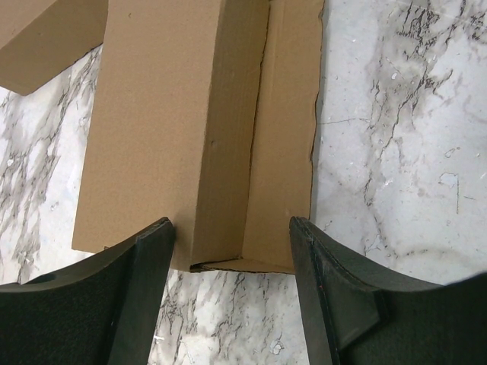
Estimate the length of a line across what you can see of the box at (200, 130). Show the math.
Physical size: about 13.8 cm
Edges: (91, 123), (312, 139)
Size in pixels = sqrt((312 - 91)^2 + (139 - 123)^2) = 222 px
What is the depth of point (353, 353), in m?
0.07
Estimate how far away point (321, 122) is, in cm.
18.0
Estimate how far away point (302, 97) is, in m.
0.18
